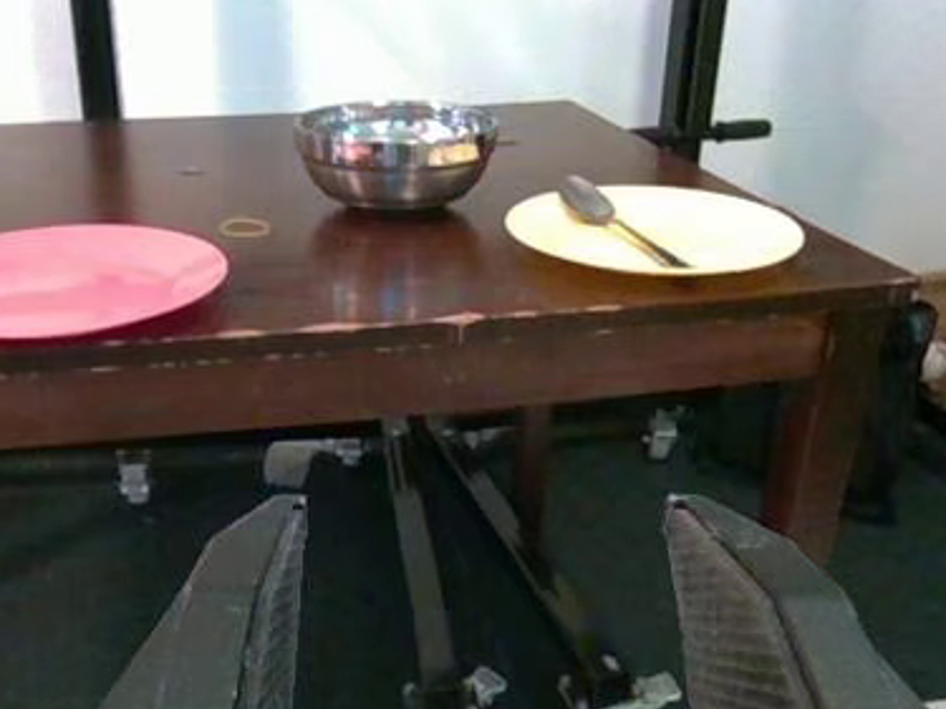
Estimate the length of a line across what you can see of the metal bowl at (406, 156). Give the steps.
Real size: about 13.8 cm
Opposite edges: (303, 156), (488, 156)
Size in pixels = 488 - 303 = 185 px
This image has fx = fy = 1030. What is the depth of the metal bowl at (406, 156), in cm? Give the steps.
Depth = focal length * real size / size in pixels = 1030 * 13.8 / 185 = 76.8 cm
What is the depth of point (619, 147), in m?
0.967
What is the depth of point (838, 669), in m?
0.078
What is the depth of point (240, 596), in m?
0.087
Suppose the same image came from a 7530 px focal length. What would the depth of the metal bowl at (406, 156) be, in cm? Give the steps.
Depth = focal length * real size / size in pixels = 7530 * 13.8 / 185 = 561.7 cm
